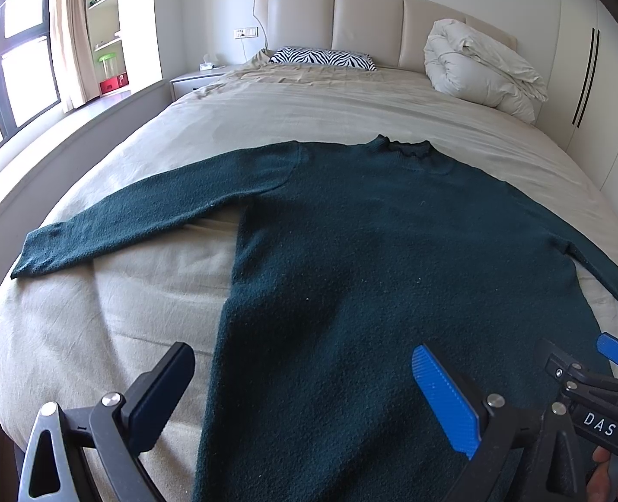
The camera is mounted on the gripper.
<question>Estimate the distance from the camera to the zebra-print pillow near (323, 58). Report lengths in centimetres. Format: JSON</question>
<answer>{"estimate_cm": 127.0}</answer>
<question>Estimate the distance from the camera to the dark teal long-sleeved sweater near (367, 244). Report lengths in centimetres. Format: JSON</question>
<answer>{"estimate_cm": 25.9}</answer>
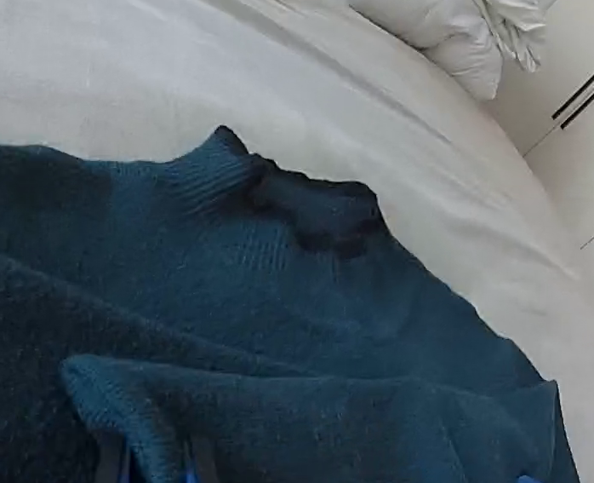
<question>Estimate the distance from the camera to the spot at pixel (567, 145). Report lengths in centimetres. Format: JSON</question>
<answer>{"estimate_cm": 205.6}</answer>
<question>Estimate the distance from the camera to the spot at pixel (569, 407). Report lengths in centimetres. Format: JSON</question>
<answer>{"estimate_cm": 43.7}</answer>
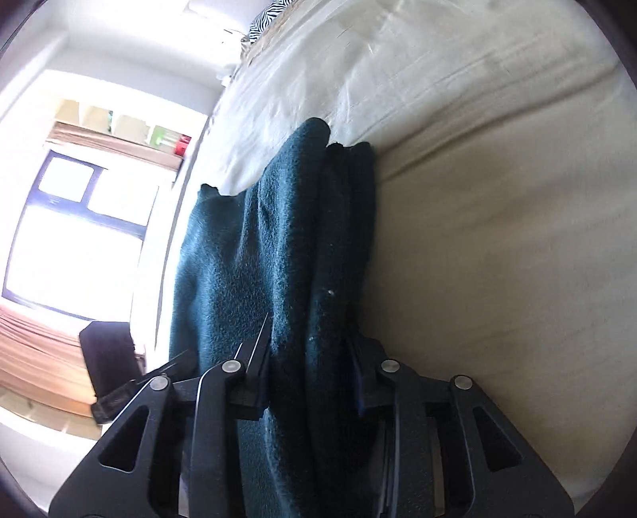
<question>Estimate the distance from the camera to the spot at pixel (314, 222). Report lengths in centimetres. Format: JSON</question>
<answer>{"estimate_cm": 12.4}</answer>
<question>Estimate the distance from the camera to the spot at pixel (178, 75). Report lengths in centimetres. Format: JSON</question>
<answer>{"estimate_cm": 170.9}</answer>
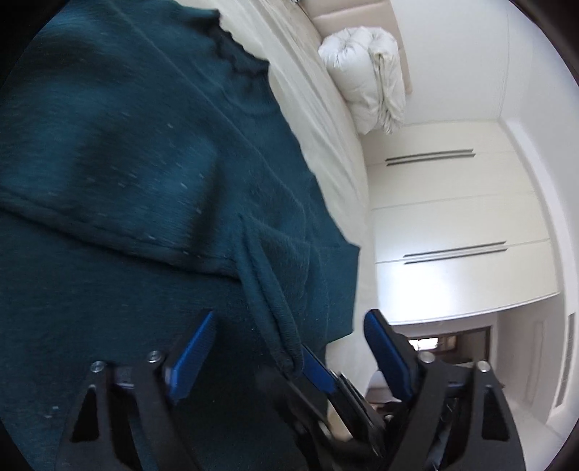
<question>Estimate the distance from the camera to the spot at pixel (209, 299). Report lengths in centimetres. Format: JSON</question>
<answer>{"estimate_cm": 12.7}</answer>
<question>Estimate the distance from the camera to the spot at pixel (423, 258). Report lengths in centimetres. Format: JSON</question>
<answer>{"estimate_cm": 161.9}</answer>
